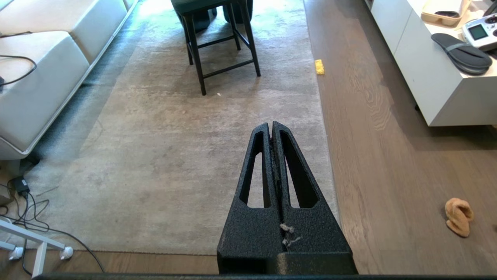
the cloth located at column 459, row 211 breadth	11 cm
